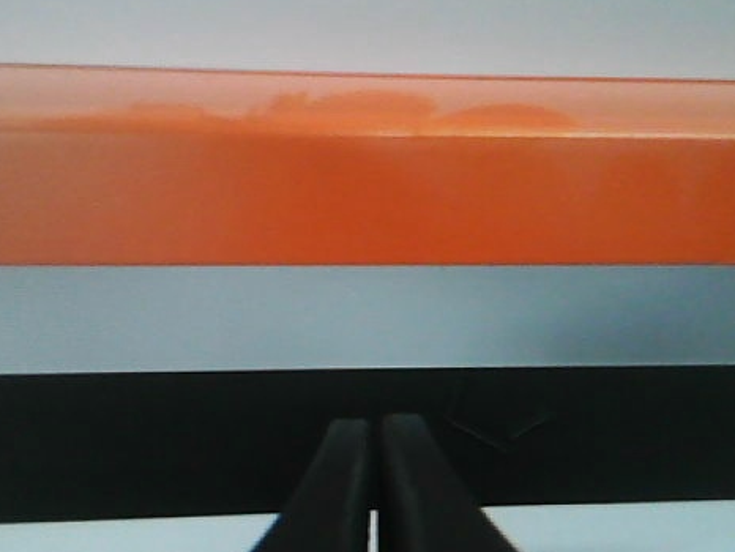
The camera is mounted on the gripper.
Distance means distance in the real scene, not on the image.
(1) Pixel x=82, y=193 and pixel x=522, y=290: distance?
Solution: 8.6 centimetres
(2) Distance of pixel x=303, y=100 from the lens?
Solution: 12.1 centimetres
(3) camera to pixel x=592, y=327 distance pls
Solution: 17.1 centimetres
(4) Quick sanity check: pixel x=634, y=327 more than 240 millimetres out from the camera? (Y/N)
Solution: N
